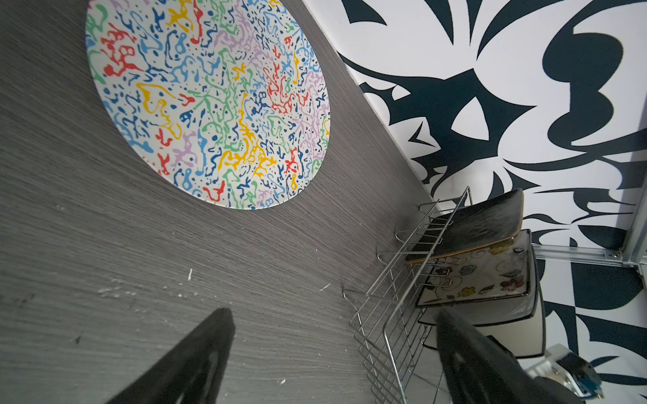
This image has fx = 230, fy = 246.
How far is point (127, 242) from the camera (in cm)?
18.1
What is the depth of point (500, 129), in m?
0.459
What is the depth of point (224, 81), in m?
0.242
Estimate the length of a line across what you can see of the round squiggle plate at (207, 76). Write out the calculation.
Actual size ≈ 24.9 cm
Edge pixels: (103, 104), (328, 104)
Apparent size = 328 - 103 = 225 px
